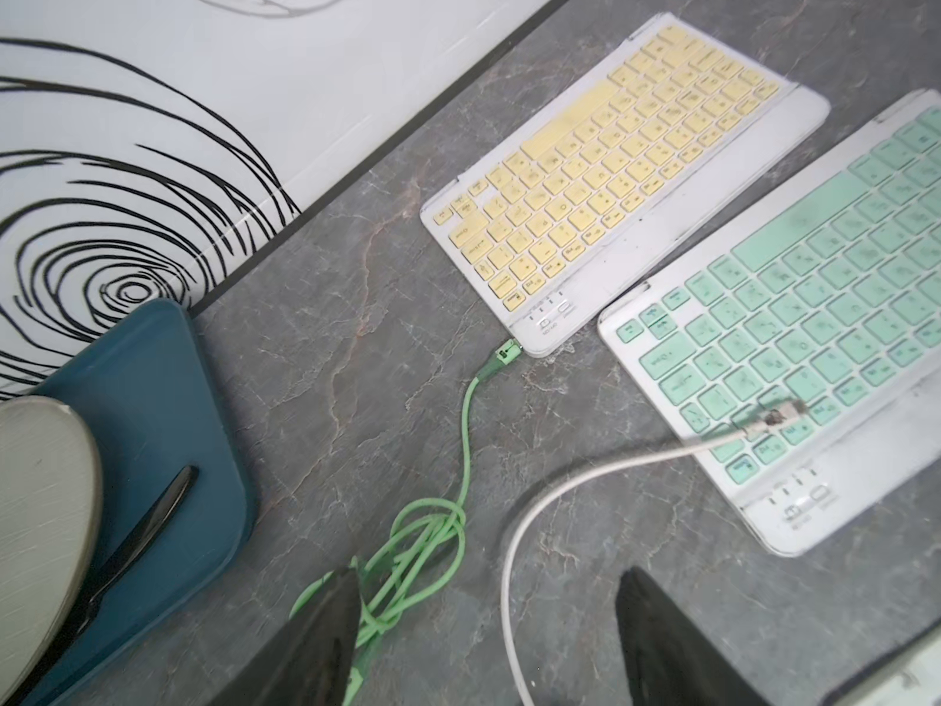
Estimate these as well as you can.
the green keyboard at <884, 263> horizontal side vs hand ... right
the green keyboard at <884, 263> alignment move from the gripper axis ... 21.6 cm right; 3.4 cm up
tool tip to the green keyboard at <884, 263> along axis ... 15.1 cm
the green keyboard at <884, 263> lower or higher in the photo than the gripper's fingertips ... higher
